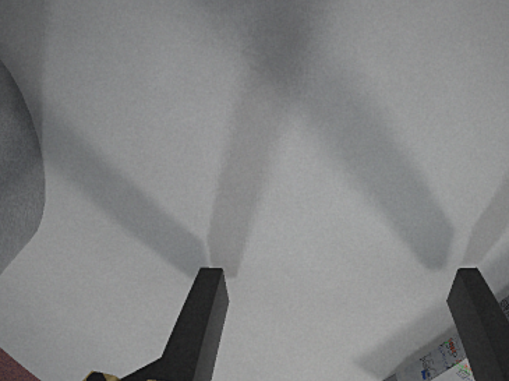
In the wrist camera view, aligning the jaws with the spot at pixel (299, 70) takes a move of 1.2 cm left and 5.9 cm up.
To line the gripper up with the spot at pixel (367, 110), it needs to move 0.4 cm right.
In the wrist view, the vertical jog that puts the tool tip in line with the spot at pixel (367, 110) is 5.0 cm up.
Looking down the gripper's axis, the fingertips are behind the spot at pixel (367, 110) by 0.6 cm.
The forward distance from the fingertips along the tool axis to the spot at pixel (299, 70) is 0.5 cm.
